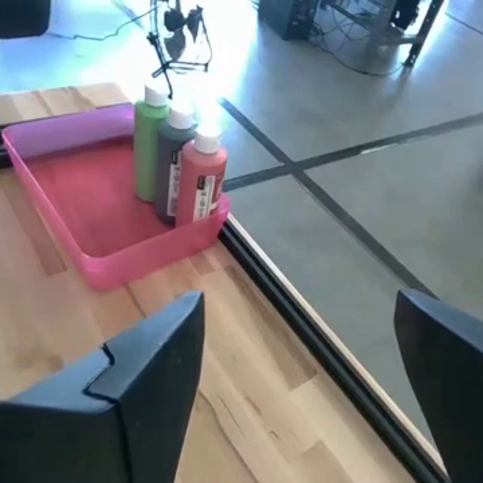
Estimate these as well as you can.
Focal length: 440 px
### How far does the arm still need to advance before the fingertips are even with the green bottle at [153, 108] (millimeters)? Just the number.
414

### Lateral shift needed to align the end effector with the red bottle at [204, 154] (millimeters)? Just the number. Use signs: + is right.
-79

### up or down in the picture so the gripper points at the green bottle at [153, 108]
up

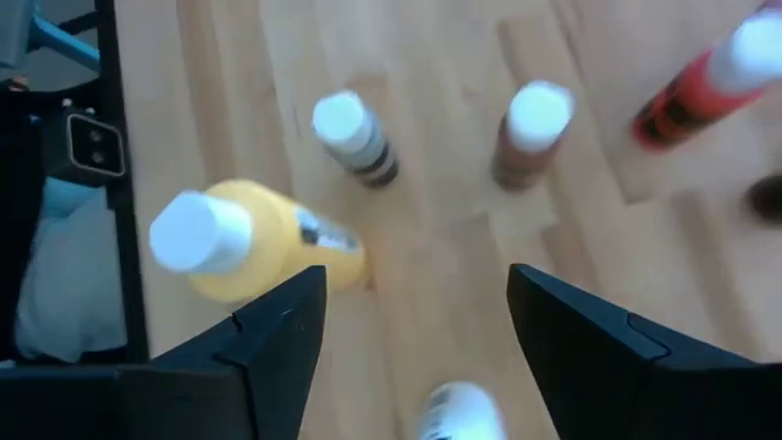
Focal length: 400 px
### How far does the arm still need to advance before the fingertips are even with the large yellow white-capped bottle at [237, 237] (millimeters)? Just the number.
35

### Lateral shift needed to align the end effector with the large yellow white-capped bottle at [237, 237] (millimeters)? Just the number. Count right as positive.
-65

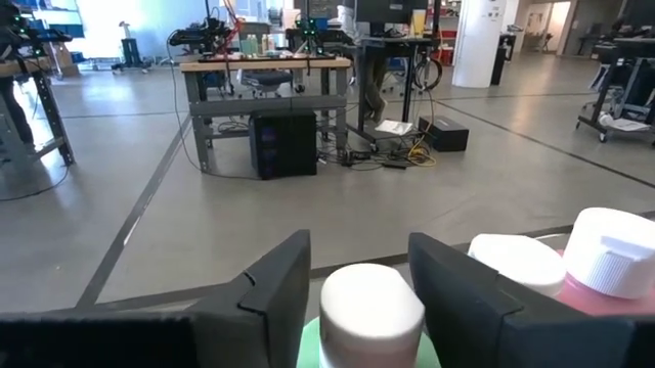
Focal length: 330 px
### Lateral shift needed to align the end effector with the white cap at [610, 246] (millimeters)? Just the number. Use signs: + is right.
+85

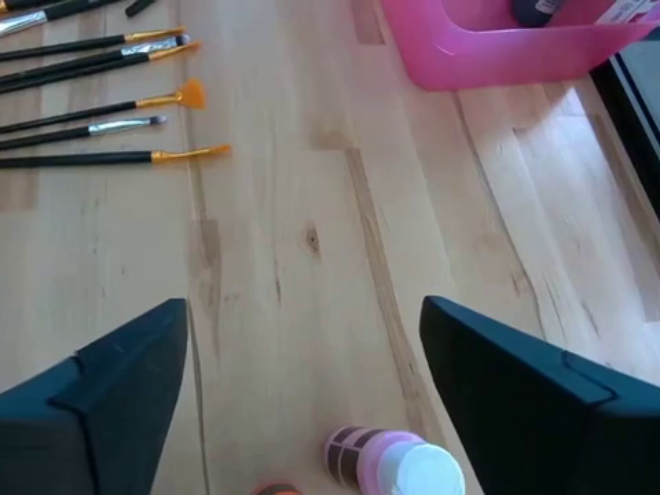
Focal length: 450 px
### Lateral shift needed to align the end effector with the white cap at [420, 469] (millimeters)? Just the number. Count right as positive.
+43

